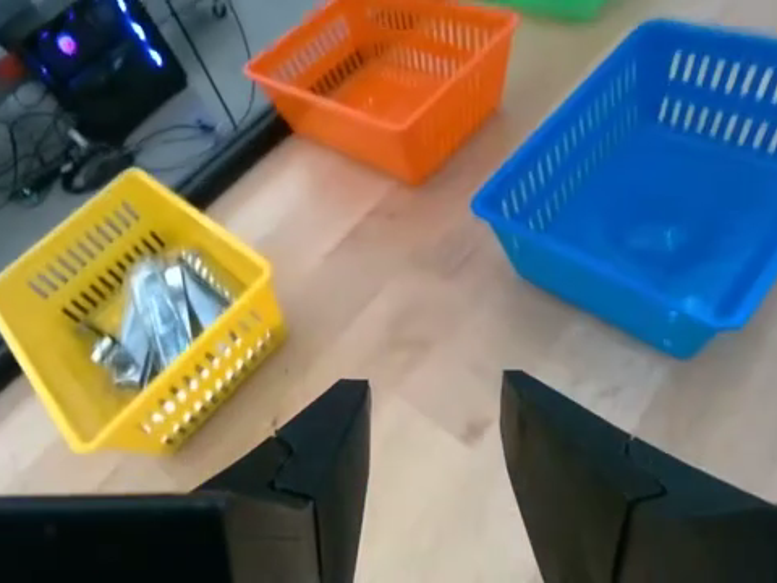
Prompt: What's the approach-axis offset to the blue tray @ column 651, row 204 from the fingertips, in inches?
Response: 6.8 in

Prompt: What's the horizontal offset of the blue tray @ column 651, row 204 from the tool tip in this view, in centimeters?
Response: Right: 12.7 cm

